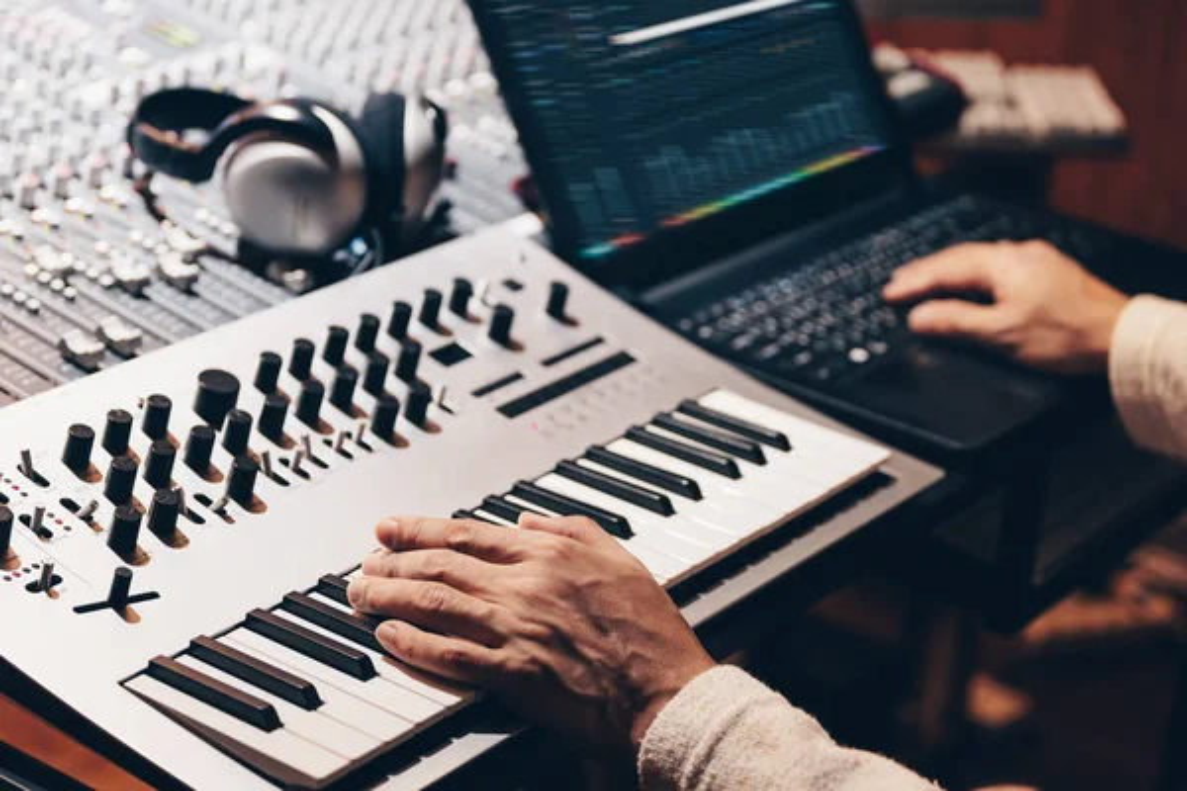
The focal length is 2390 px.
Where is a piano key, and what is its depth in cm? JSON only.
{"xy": [244, 732], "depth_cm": 99.2}
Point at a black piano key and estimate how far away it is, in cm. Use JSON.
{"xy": [214, 693], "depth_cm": 100.7}
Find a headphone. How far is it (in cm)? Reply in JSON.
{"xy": [297, 163], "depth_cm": 132.8}
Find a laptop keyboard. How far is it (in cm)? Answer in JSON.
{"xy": [847, 293], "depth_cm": 146.6}
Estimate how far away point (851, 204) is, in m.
1.586
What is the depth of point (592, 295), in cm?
136.5
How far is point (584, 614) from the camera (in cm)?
109.6
